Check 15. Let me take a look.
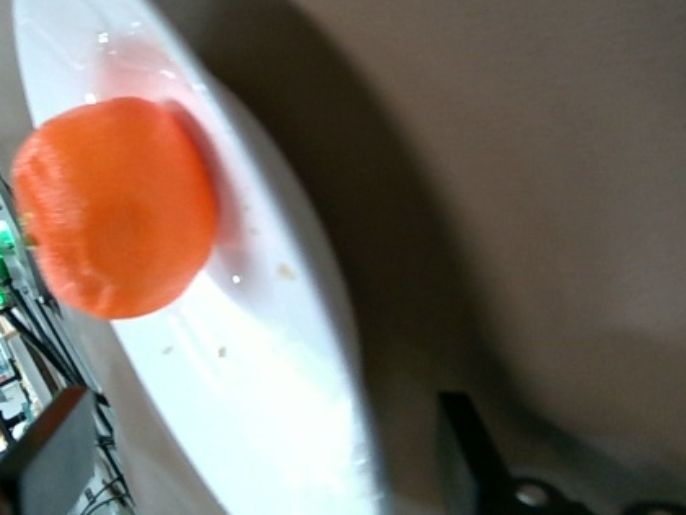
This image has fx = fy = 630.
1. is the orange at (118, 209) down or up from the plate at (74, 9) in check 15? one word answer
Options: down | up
down
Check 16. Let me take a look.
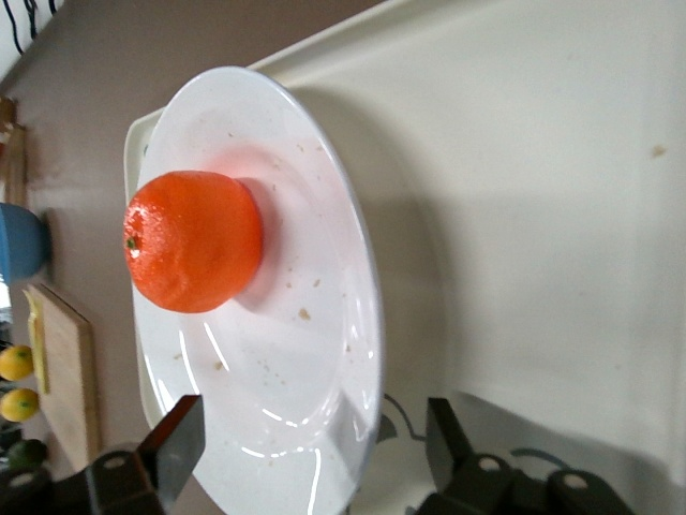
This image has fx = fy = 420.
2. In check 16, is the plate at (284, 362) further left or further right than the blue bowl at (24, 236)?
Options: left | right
right
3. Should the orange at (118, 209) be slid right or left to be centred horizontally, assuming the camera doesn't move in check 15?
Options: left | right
right
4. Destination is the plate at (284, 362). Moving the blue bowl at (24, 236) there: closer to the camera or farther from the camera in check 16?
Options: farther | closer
closer
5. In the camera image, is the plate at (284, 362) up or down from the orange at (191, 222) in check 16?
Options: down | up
down
